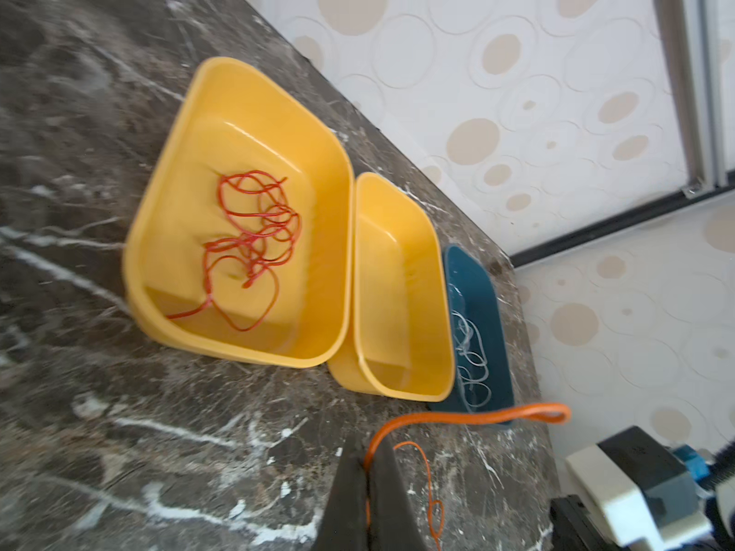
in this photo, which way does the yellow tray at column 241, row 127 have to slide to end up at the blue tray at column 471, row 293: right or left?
Right.

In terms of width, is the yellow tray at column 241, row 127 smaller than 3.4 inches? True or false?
False.

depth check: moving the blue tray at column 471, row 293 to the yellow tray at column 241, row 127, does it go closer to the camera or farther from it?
Closer.

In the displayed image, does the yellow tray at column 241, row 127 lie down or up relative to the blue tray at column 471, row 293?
Up.

